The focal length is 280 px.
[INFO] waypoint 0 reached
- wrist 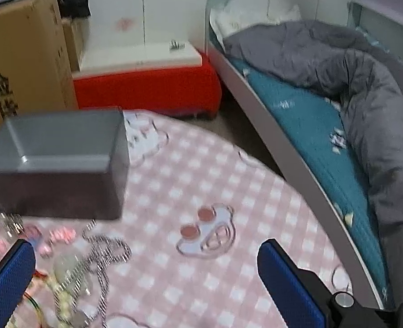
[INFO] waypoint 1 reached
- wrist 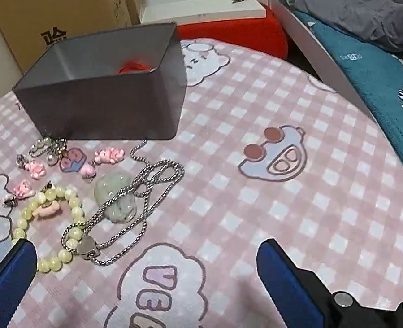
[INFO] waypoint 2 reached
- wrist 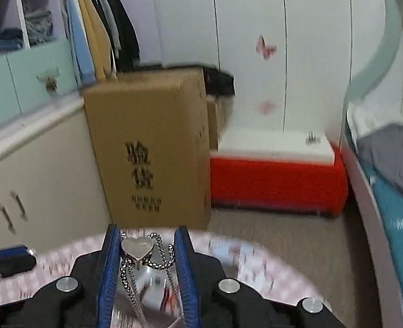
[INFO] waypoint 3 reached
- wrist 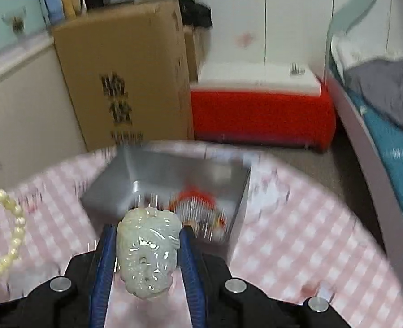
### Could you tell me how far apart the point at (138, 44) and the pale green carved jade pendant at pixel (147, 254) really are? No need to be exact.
roughly 878mm

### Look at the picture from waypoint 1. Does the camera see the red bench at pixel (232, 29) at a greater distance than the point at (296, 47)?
no

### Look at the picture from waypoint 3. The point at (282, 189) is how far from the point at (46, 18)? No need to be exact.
roughly 1141mm

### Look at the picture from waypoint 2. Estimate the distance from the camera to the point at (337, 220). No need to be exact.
roughly 1459mm

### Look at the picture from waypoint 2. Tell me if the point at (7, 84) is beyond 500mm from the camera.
yes

